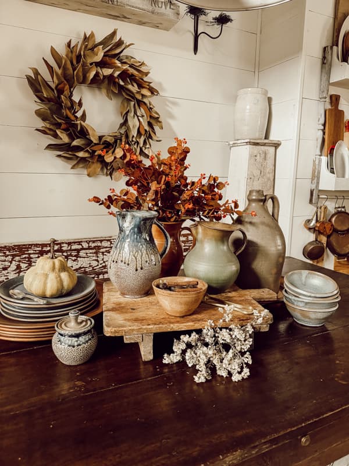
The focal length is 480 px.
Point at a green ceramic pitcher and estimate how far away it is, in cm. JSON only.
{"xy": [214, 254], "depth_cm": 133.7}
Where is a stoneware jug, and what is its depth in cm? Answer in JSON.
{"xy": [262, 244], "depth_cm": 143.3}
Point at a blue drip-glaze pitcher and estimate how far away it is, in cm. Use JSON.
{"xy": [135, 253], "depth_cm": 126.5}
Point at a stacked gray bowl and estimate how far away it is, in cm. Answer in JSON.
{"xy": [310, 296], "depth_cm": 132.2}
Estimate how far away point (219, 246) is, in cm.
134.4
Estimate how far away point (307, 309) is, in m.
1.33
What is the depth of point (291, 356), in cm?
121.1
